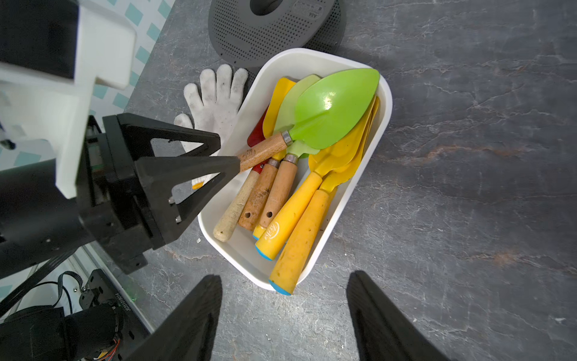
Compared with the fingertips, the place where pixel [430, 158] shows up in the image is higher.
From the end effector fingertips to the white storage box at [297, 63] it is 9.5 in.
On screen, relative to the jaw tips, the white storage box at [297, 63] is higher.
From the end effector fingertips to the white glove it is 12.9 in.
